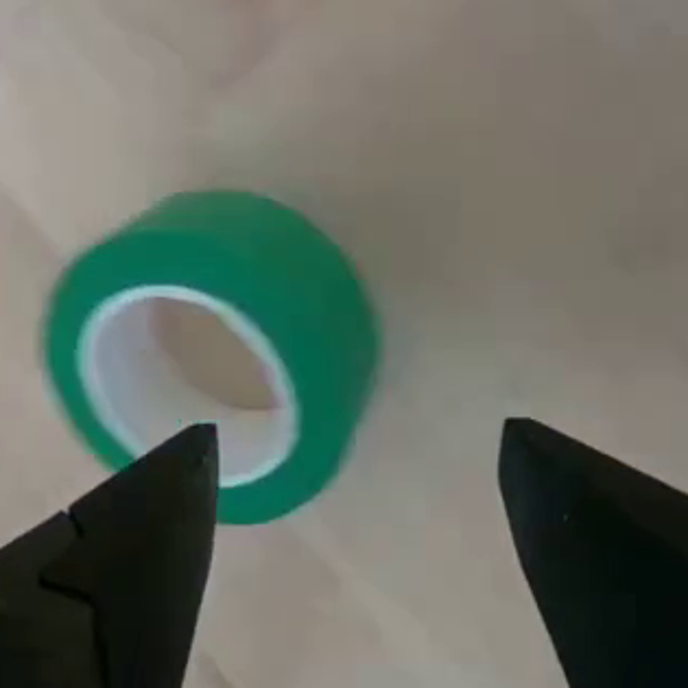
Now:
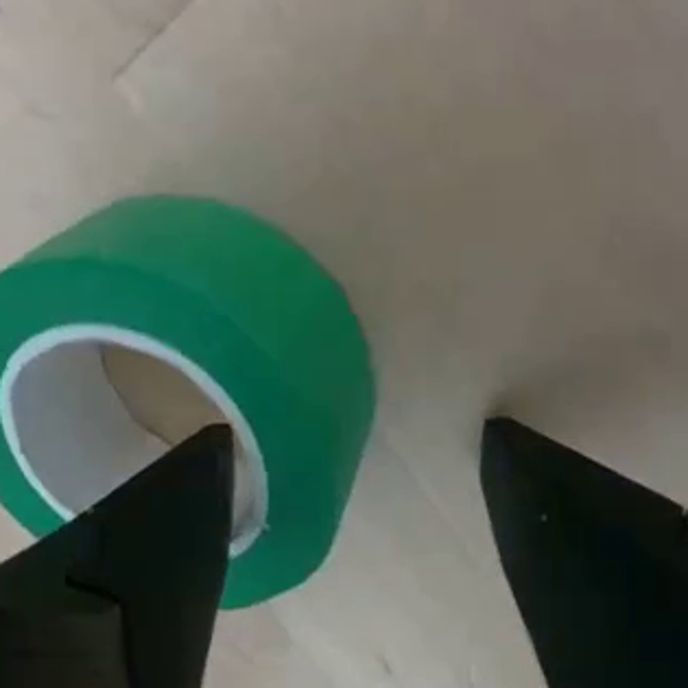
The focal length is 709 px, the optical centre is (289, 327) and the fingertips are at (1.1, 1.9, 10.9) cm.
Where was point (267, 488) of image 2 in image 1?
[298, 419]
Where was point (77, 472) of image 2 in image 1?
[154, 413]
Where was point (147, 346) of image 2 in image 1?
[203, 302]
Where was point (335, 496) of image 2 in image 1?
[347, 424]
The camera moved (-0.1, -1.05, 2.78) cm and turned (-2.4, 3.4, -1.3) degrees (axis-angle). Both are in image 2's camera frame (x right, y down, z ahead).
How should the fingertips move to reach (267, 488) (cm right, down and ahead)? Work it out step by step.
Match in image 1: (298, 419)
Lens distortion: small
Corrected for the turn = (298, 419) rotated by (2.4, -3.4, 1.3) degrees = (254, 389)
Parallax in y = 389 − 488 = -99 px
Pixels from centre = 389 − 327 = 62 px
Depth = (focal length × move down − pixels from centre × move ahead) ÷ parallax = (709 × (-1.05) − 62 × 2.78) ÷ (-99) = (-744.45 − 172.36) ÷ (-99) = -916.81 ÷ (-99) = 9.3 cm
Right of the camera = (x − centre x) × depth ÷ focal length = (267 − 289) × 9.3 ÷ 709 = -0.3 cm
Down from the camera = (y − centre y) × depth ÷ focal length = (488 − 327) × 9.3 ÷ 709 = 2.1 cm
Offset = (right, down, depth) − fingertips = (-0.3, 2.1, 9.3) − (1.1, 1.9, 10.9) = (-1.4, 0.2, -1.6) cm
Between the fingers? yes
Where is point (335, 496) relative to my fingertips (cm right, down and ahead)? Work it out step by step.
Match in image 1: (347, 424)
Lens distortion: small
Corrected for the turn = (347, 424) rotated by (2.4, -3.4, 1.3) degrees = (303, 394)
Parallax in y = 394 − 496 = -102 px
Pixels from centre = 394 − 327 = 67 px
Depth = (focal length × move down − pixels from centre × move ahead) ÷ parallax = (709 × (-1.05) − 67 × 2.78) ÷ (-102) = (-744.45 − 186.26) ÷ (-102) = -930.71 ÷ (-102) = 9.1 cm
Right of the camera = (x − centre x) × depth ÷ focal length = (335 − 289) × 9.1 ÷ 709 = 0.6 cm
Down from the camera = (y − centre y) × depth ÷ focal length = (496 − 327) × 9.1 ÷ 709 = 2.2 cm
Offset = (right, down, depth) − fingertips = (0.6, 2.2, 9.1) − (1.1, 1.9, 10.9) = (-0.5, 0.3, -1.8) cm
Between the fingers? yes
